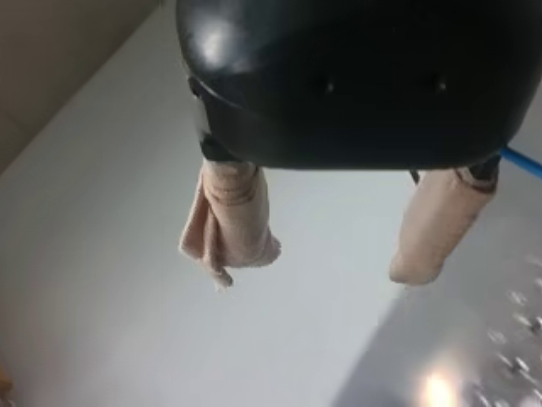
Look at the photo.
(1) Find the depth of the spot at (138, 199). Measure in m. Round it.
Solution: 1.6 m
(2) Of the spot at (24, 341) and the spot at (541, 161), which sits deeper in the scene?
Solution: the spot at (24, 341)
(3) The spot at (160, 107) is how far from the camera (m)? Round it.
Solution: 1.8 m
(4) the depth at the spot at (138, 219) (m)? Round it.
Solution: 1.5 m
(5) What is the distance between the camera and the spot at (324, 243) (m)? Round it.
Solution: 1.2 m
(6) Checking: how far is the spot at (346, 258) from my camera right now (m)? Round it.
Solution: 1.1 m
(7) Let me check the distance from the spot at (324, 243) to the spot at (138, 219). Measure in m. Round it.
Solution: 0.6 m
